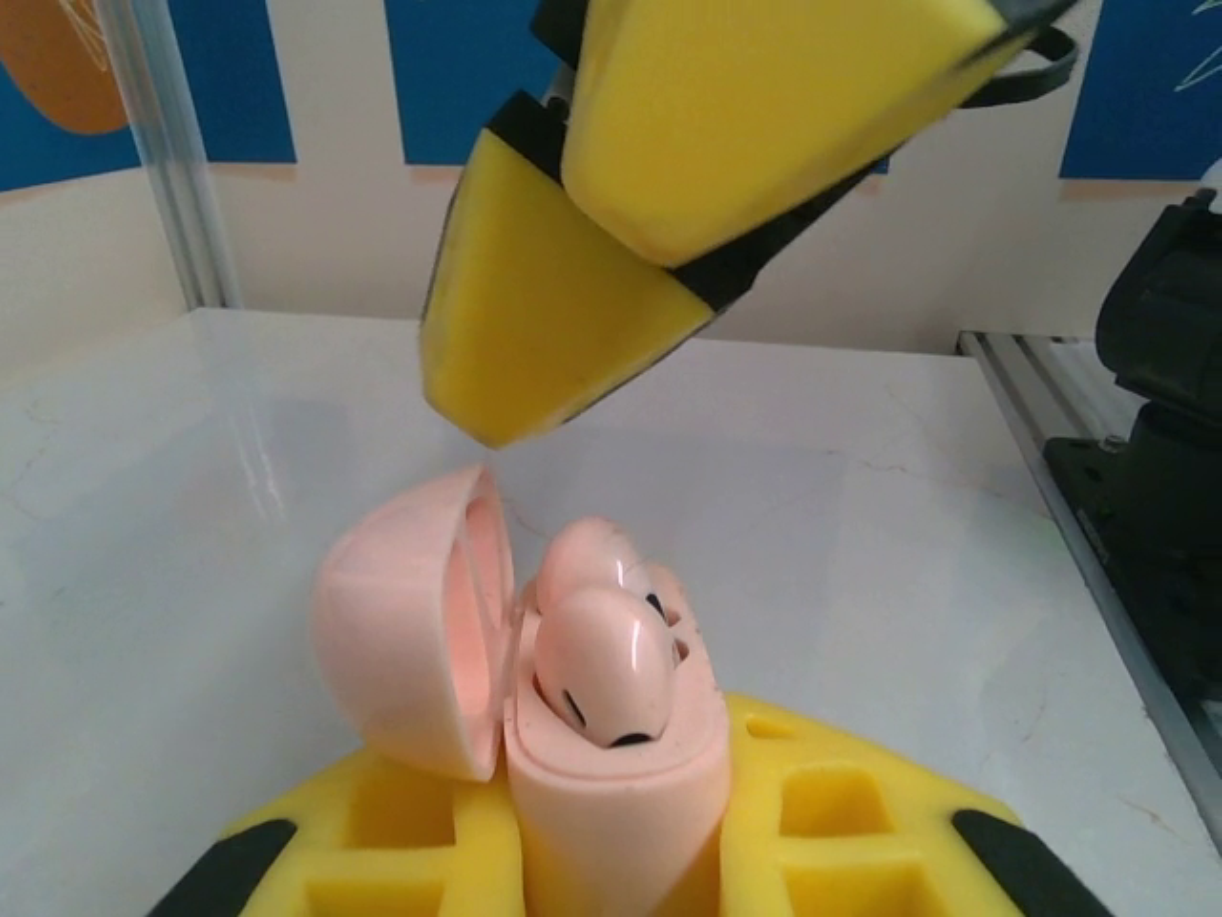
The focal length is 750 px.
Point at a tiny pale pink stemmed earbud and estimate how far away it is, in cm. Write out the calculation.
Location: (604, 648)
Edges: (605, 587), (605, 746)
Apparent size = 746 - 587 = 159 px
Physical size: about 1.4 cm
Depth = focal length * physical size / apparent size = 750 * 1.4 / 159 = 6.6 cm
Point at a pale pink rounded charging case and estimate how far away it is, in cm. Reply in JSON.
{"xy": [422, 629], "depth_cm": 6.1}
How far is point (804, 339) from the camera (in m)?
0.66
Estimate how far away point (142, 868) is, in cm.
22.6
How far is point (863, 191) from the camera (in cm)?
60.1
